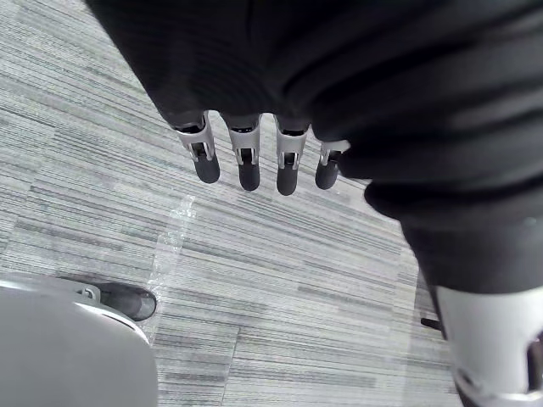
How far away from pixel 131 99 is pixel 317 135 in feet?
2.008

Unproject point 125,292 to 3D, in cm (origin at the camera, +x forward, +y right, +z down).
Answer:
(50.4, -29.9, 15.7)

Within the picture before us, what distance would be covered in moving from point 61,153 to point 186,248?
0.966 feet

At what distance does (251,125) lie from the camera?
0.413ft

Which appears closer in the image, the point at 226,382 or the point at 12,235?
the point at 12,235

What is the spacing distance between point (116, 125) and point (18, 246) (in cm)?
28.3

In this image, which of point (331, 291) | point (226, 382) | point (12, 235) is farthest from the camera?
point (331, 291)

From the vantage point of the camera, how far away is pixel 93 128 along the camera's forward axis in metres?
0.510

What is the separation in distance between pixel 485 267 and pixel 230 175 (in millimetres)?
594

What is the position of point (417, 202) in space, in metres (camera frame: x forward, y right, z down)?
(0.054, 0.030, -0.002)

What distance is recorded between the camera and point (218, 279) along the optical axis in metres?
0.581

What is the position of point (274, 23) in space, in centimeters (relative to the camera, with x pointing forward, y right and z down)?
(5.1, -0.1, -3.8)

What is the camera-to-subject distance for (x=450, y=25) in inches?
1.46

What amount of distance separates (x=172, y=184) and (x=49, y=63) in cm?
32.1

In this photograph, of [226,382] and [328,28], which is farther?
[226,382]

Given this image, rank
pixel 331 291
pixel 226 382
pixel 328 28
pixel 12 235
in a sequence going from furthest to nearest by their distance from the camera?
pixel 331 291 → pixel 226 382 → pixel 12 235 → pixel 328 28

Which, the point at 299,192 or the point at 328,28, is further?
the point at 299,192

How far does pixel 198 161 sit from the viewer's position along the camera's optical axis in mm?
152

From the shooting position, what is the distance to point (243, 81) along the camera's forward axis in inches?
2.89

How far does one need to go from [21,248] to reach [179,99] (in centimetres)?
56.3

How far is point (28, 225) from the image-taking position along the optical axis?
17.98 inches

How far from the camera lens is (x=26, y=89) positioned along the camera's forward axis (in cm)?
47.2

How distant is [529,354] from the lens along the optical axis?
4.7 centimetres
